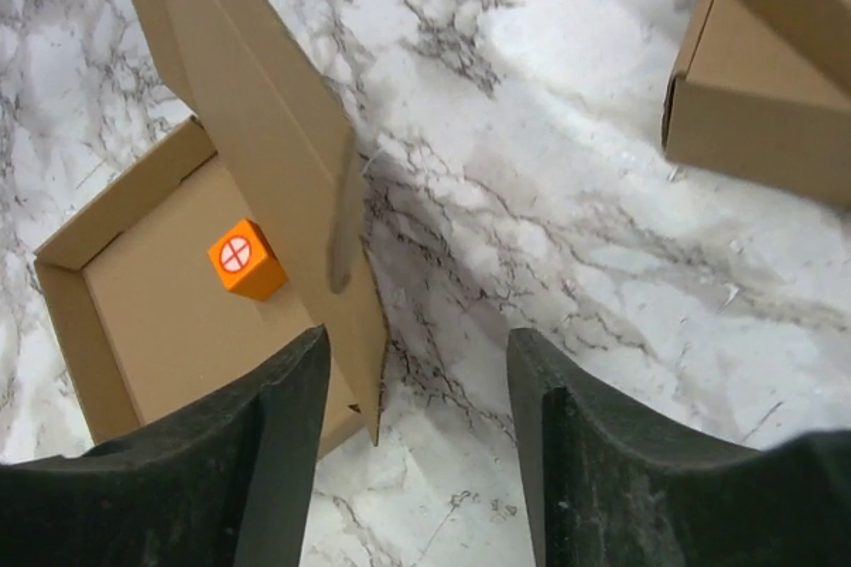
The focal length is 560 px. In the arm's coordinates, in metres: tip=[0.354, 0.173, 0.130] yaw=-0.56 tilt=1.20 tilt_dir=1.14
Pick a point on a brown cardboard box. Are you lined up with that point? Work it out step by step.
Brown cardboard box: pixel (754, 113)
Going straight down, the gripper lands at: (505, 379)
Error right in the image ≈ 0.108 m
Error up in the image ≈ 0.085 m
Image right, in the arm's axes = (cos(yaw), sin(yaw)) = (cos(-0.56), sin(-0.56)) = (0.847, -0.531)
Image up, in the arm's axes = (-sin(yaw), cos(yaw)) = (0.531, 0.847)
Move = error right * image right + error up * image up = 0.108 * (0.847, -0.531) + 0.085 * (0.531, 0.847) = (0.137, 0.015) m
New position = tip + move = (0.354, 0.173) + (0.137, 0.015) = (0.491, 0.188) m
Length of the move = sqrt(0.137^2 + 0.015^2) = 0.138 m
Lined up (within 0.02 m)? 0.138 >= 0.02, so no
